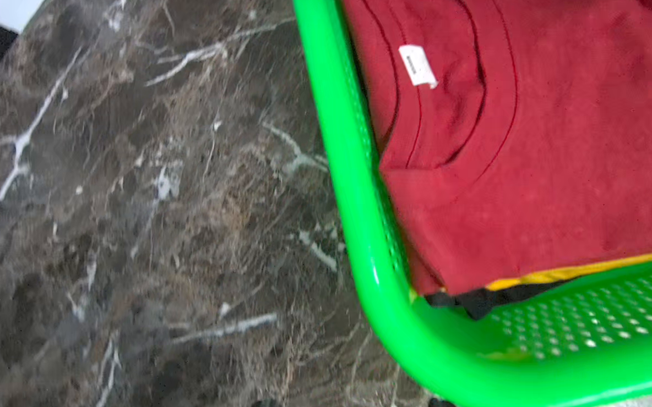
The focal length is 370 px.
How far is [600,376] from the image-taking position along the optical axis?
0.444ft

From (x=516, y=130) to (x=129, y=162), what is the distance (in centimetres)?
31.1

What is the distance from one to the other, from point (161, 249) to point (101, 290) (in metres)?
0.06

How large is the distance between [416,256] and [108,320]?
262 millimetres

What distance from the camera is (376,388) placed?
24.5 cm

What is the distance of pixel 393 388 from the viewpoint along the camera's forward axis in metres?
0.24

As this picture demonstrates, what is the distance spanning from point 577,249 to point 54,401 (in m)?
0.39

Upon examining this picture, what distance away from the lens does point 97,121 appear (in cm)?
36.0

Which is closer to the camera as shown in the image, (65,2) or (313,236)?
(313,236)

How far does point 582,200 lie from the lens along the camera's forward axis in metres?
0.19

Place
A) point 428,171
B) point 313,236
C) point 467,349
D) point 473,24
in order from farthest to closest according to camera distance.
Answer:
point 313,236, point 473,24, point 428,171, point 467,349

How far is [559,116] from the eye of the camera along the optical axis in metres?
0.20

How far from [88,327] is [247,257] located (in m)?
0.14

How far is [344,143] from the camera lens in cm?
18.7

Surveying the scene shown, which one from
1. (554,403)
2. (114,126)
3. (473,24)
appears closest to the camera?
(554,403)

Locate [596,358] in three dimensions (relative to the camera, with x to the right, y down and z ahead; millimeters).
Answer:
(111, 59, 141)

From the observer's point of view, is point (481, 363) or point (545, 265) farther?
point (545, 265)

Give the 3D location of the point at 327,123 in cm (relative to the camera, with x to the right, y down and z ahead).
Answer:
(0.2, -3.9, 19.3)

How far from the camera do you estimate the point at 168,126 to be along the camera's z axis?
33.8 cm

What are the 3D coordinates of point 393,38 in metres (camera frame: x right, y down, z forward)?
(0.041, -0.091, 0.217)

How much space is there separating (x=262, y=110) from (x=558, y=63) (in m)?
0.22

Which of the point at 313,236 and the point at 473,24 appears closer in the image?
the point at 473,24

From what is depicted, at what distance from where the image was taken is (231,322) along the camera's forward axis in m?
0.28
